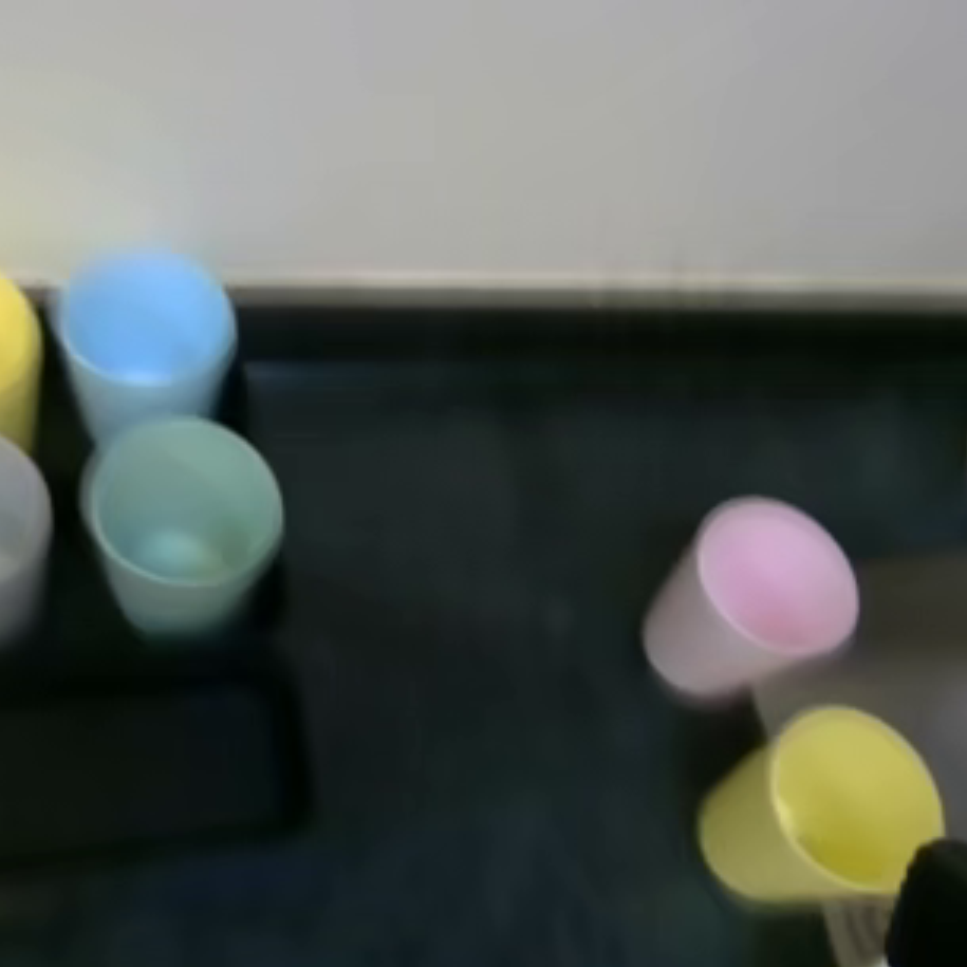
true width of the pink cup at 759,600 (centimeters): 10
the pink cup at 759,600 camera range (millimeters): 488
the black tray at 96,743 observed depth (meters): 0.45
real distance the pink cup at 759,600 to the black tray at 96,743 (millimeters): 313
